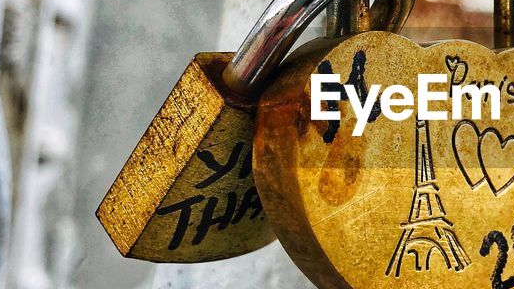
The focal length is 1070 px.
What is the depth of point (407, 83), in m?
0.17
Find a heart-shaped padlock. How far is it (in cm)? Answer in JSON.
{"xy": [381, 95], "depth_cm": 16.4}
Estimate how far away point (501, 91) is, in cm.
18.1
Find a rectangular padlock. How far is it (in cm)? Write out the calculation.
Pixel: (189, 175)
Opposite edges: (166, 260), (225, 52)
Apparent size = sqrt((225 - 166)^2 + (260 - 52)^2) = 216 px
True size: about 3.6 cm
Distance = focal length * true size / apparent size = 1070 * 3.6 / 216 = 17.8 cm
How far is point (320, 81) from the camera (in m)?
0.16
